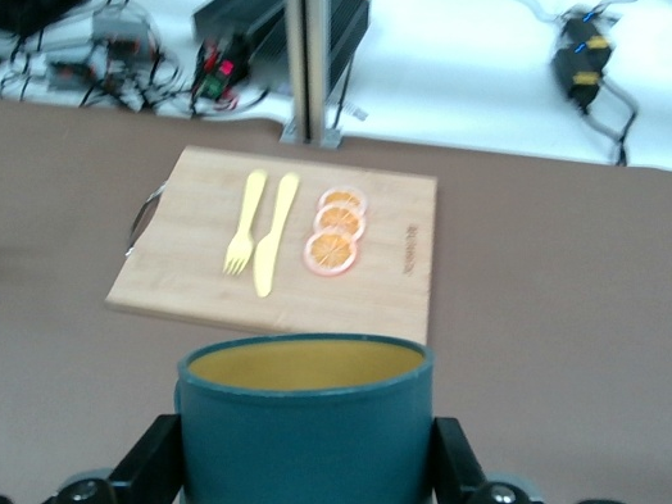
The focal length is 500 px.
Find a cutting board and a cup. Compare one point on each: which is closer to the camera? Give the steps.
Cutting board: at (171, 277), depth ≈ 52.7 cm
Cup: at (307, 426), depth ≈ 11.7 cm
Depths: 11.7 < 52.7
Closer to the camera: cup
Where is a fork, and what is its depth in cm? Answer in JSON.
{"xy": [239, 252], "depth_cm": 54.1}
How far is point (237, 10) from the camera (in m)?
0.794
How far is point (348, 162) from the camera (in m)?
0.656
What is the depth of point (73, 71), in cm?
73.5
